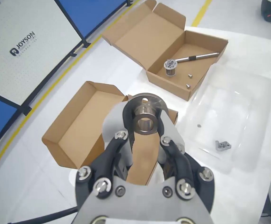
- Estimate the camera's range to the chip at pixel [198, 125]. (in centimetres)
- I'd estimate 38.6 centimetres.
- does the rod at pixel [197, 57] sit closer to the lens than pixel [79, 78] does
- Yes
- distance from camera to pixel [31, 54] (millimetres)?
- The depth is 1317 millimetres.
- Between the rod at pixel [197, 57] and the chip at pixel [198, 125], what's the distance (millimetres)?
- Around 317 millimetres, point to point.
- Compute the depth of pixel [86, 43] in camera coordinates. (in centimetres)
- Approximately 173.1 centimetres.
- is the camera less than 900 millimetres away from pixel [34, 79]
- No
